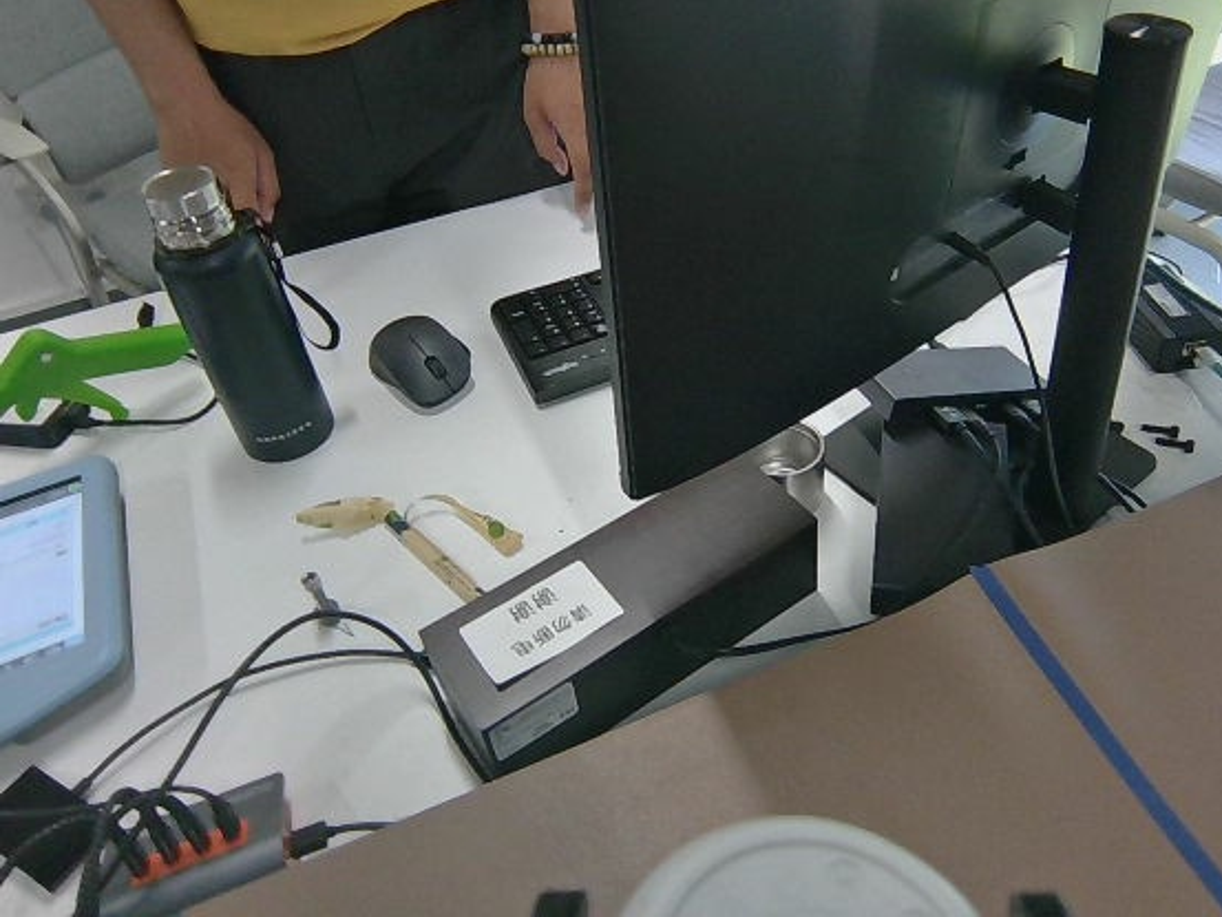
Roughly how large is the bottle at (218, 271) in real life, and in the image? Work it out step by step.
True size ≈ 22.8 cm
Opposite edges: (171, 171), (304, 453)
Size in the image = √((304 - 171)² + (453 - 171)²) = 312 px
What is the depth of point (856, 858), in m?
0.218
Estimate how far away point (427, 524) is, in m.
0.723
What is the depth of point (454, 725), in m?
0.603
